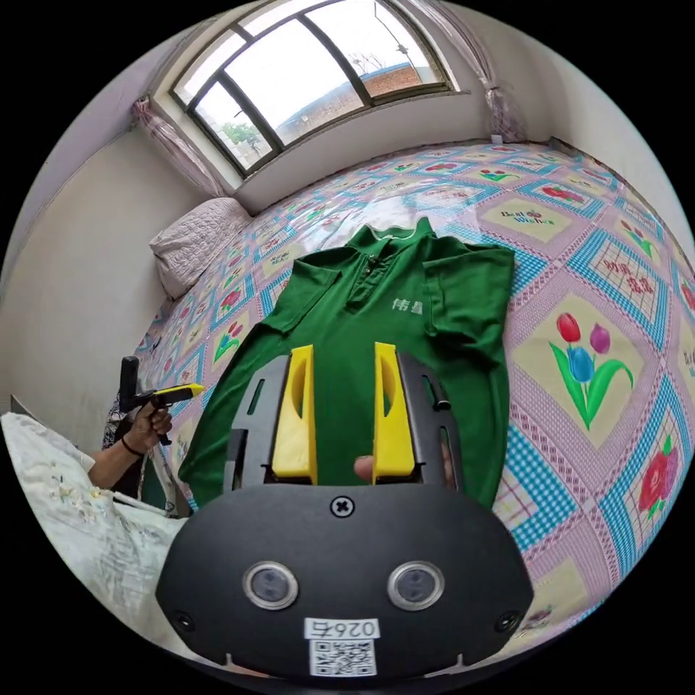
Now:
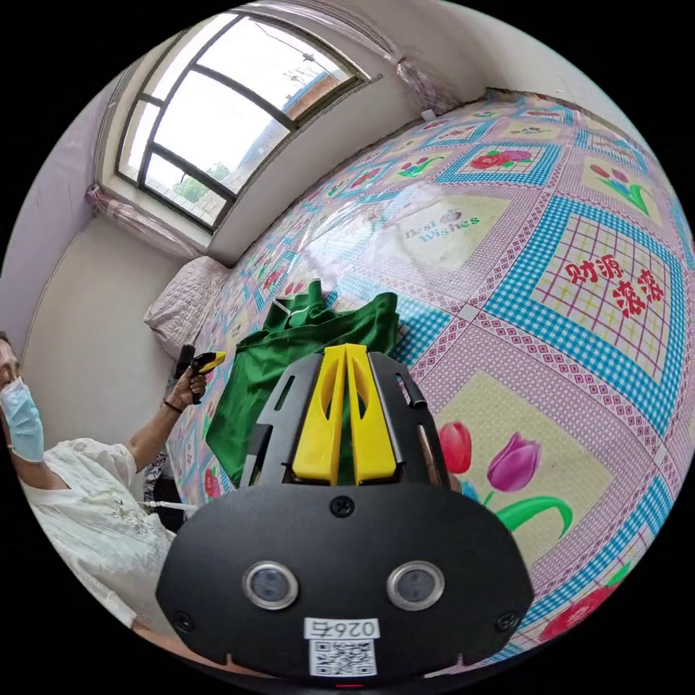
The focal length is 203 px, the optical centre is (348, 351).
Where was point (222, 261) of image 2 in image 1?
[247, 207]
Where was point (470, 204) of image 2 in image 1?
[546, 212]
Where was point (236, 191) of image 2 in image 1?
[286, 143]
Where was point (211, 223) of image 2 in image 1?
[246, 167]
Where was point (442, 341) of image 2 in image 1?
[546, 274]
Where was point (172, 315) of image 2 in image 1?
[182, 245]
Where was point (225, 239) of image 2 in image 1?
[258, 186]
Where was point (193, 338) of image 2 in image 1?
[197, 275]
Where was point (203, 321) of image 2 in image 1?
[212, 260]
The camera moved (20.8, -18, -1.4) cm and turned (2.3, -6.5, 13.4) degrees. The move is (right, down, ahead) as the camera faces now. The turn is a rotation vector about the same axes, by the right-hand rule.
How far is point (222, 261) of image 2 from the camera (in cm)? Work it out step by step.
Same point in image 1: (247, 207)
Lens distortion: too large to triangulate
Depth by eye ≈ 190.9 cm
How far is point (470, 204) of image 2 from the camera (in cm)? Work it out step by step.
Same point in image 1: (546, 212)
Lens distortion: too large to triangulate
Depth by eye ≈ 24.7 cm
